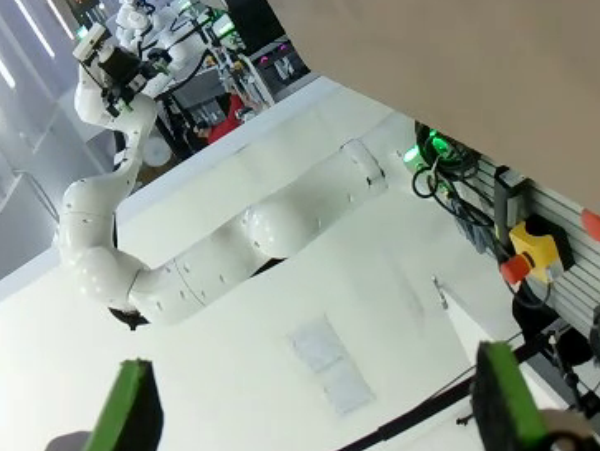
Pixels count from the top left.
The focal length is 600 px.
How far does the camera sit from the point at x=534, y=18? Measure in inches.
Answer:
Approx. 14.5 in.
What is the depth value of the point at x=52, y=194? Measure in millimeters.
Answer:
Approx. 4129 mm.
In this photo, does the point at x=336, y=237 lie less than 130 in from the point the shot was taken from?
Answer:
Yes.
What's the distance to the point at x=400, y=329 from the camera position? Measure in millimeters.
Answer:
Approx. 2437 mm.
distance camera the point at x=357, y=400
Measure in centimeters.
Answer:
Approx. 256.5 cm.
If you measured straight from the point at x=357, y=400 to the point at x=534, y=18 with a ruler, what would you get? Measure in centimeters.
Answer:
Approx. 238.3 cm.
